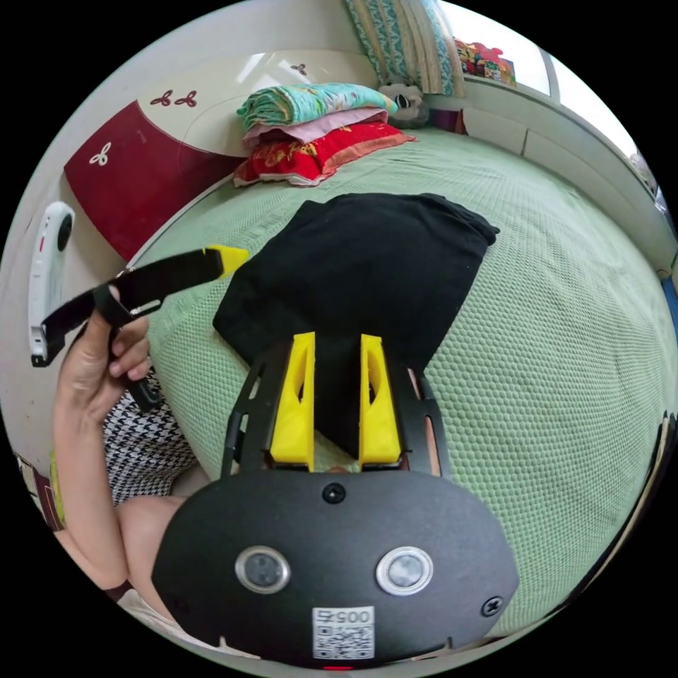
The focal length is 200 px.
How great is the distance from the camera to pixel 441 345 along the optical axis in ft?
0.624

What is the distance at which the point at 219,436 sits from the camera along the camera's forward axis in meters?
0.198

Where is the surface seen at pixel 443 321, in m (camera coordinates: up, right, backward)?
(0.023, 0.107, -0.193)

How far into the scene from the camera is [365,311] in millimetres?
212

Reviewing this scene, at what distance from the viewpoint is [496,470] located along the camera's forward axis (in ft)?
0.433

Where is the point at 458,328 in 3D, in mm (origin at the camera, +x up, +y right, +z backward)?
(16, 127, -194)

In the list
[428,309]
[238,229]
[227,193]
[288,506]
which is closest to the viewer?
[288,506]

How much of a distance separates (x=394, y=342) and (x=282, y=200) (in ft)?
1.549

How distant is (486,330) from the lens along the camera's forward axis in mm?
186

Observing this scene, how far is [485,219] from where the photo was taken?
0.222 metres

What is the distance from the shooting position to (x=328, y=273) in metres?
0.240

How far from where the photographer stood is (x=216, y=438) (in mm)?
198

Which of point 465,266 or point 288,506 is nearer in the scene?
point 288,506

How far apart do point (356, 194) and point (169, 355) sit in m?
0.465

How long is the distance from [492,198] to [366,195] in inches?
11.70

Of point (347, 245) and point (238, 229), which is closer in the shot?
point (347, 245)

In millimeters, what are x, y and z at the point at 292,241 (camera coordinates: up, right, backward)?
(159, -78, -282)

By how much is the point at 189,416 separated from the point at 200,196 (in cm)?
84.0

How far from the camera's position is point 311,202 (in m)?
0.345

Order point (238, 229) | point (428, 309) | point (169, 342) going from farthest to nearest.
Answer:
point (238, 229)
point (169, 342)
point (428, 309)

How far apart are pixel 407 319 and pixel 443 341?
45mm

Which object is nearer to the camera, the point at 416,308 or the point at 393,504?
the point at 393,504

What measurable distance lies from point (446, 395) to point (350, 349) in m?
0.107
